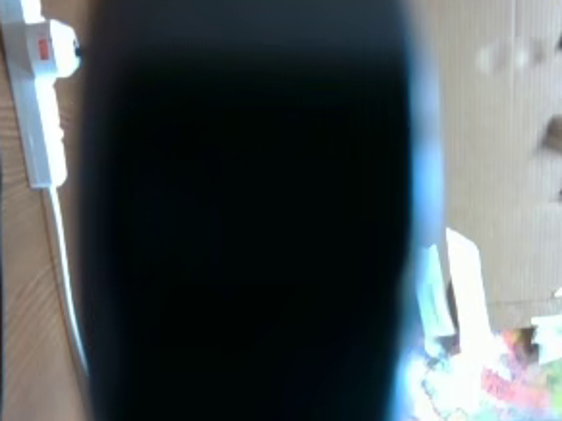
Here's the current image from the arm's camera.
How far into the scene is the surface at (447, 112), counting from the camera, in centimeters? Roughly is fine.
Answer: Somewhere near 104 cm.
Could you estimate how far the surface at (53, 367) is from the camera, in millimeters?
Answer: Somewhere near 590 mm.
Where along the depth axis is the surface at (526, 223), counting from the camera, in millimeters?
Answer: I'd say 1088 mm.
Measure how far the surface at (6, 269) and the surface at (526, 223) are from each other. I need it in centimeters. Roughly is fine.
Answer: Best guess: 86 cm.
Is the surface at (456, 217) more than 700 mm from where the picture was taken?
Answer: Yes
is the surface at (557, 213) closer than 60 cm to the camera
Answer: No
